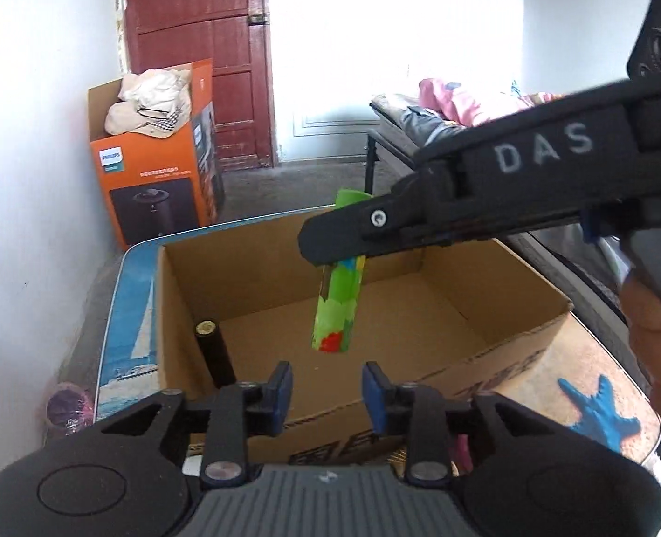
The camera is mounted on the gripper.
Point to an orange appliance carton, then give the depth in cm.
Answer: (x=155, y=188), 122 cm
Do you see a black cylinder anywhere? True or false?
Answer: true
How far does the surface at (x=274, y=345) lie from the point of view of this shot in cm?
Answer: 36 cm
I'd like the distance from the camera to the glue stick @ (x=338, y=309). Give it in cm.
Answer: 14 cm
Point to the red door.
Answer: (x=198, y=39)
